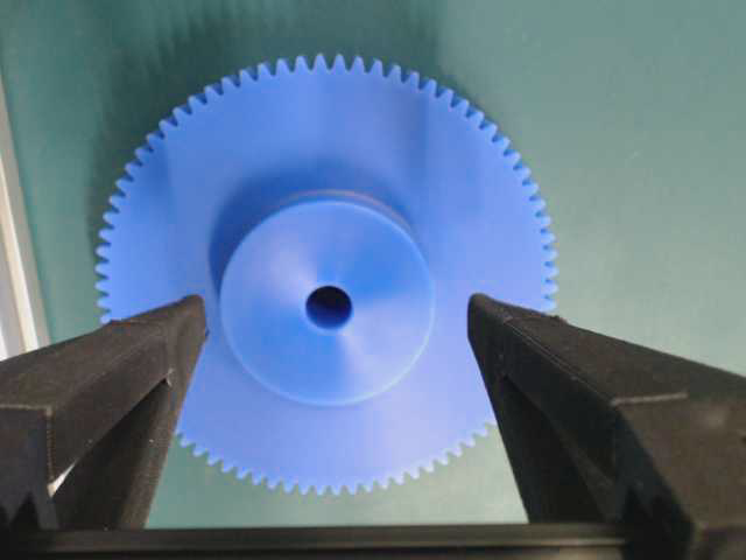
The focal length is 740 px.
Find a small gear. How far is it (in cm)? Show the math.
Location: (326, 274)
Edge pixels: (212, 85), (449, 452)
Size in the image = sqrt((449 - 212)**2 + (452 - 85)**2) = 437 px
True size ~ 12.2 cm
Distance from the camera = focal length * true size / size in the image = 740 * 12.2 / 437 = 20.7 cm
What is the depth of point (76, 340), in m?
0.13
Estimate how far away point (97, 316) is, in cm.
21.5
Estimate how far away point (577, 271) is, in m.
0.22
